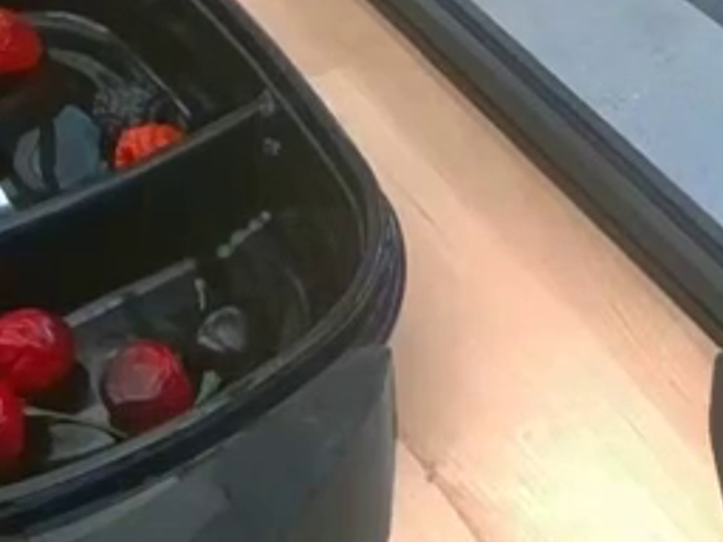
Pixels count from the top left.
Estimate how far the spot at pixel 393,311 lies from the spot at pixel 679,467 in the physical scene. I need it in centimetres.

9.3

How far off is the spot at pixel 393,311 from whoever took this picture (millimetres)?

231

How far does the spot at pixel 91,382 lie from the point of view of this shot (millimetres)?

256

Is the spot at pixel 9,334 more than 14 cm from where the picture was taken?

Yes.

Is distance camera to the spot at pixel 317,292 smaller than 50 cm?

Yes.

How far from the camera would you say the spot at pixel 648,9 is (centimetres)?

182.0

